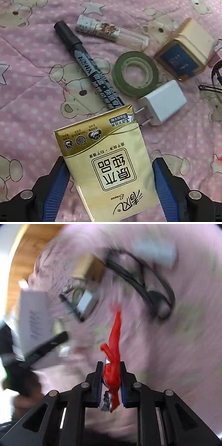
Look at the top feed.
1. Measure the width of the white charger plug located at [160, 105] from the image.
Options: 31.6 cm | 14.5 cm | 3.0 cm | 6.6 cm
3.0 cm
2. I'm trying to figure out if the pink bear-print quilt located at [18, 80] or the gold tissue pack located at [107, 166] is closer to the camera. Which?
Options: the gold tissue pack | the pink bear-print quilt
the gold tissue pack
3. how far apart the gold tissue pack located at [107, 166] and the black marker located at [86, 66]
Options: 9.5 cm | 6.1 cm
9.5 cm
